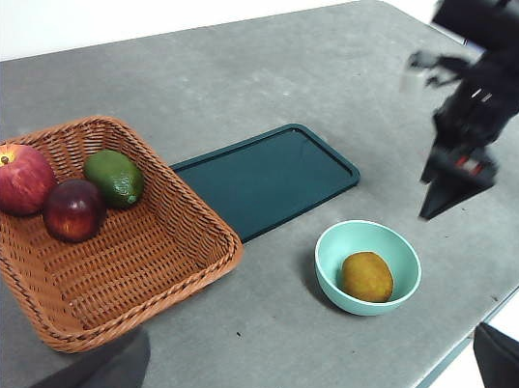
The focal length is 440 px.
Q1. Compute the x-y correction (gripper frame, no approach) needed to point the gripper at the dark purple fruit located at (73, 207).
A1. The alignment correction needed for the dark purple fruit located at (73, 207) in the tool frame is 24.7 centimetres to the left and 6.3 centimetres down.

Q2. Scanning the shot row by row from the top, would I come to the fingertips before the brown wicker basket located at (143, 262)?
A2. No.

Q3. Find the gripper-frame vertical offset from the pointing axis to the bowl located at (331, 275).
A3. The gripper's vertical error to the bowl located at (331, 275), expressed in its own frame, is 15.7 centimetres down.

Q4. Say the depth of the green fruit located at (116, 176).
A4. Maybe 49.6 centimetres.

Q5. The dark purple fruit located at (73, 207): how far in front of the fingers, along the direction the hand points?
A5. The dark purple fruit located at (73, 207) is 32.7 centimetres ahead.

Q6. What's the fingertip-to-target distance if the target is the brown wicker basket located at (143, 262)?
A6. Estimated at 40.9 centimetres.

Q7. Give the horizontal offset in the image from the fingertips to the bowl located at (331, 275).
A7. Roughly 1.9 centimetres to the right.

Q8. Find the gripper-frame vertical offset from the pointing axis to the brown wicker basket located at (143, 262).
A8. The up/down move of the end effector in its own frame that lines it up with the brown wicker basket located at (143, 262) is 13.0 centimetres down.

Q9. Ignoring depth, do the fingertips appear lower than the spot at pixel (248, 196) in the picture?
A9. Yes.

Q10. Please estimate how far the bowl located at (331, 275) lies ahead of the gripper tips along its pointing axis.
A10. Something like 35.8 centimetres.

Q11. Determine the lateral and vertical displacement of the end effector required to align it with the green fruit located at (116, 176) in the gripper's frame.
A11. The sideways and vertical offset from the gripper's axis to the green fruit located at (116, 176) is 22.3 centimetres to the left and 4.4 centimetres down.

